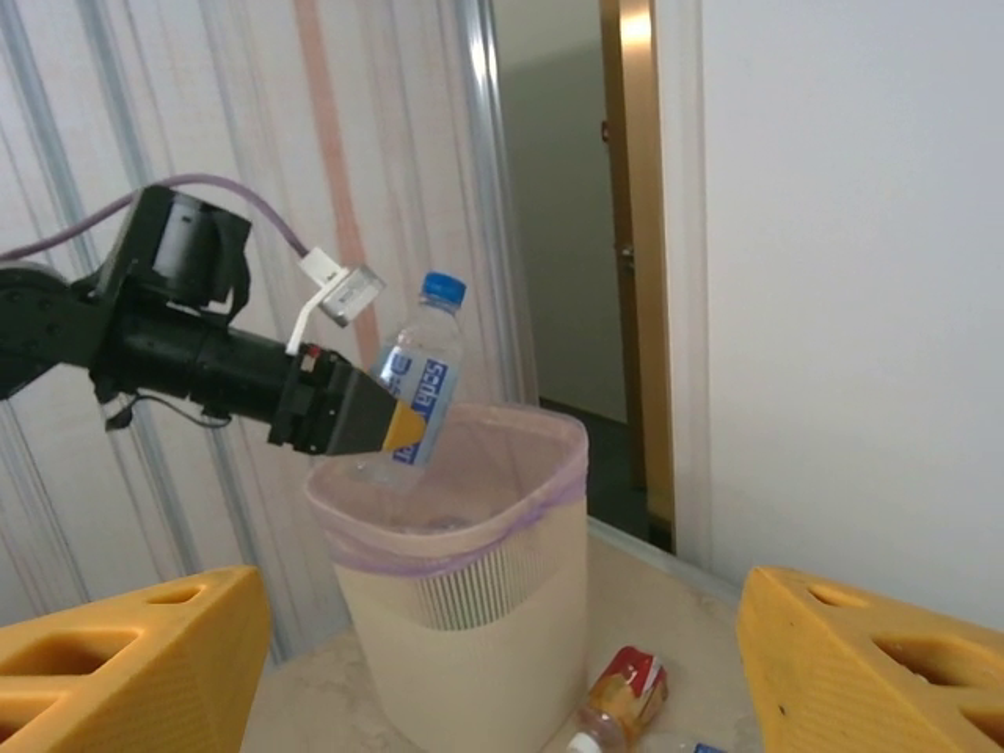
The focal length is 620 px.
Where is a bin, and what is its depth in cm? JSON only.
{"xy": [461, 571], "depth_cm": 50.8}
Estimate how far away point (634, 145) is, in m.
0.824
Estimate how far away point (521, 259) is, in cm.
98.3
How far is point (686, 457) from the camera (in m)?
0.917
